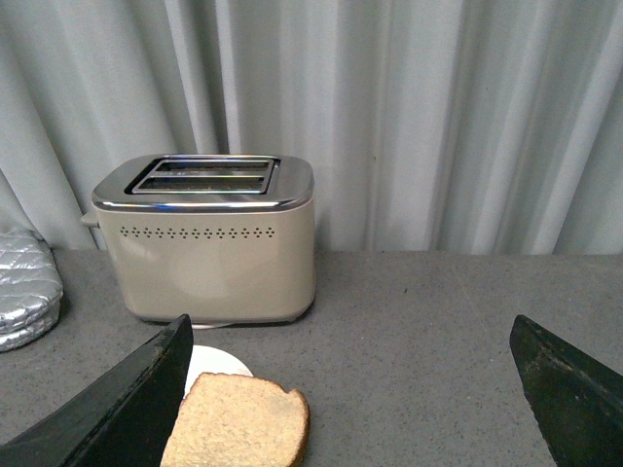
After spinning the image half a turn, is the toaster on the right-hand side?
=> yes
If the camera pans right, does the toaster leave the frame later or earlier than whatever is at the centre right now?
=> earlier
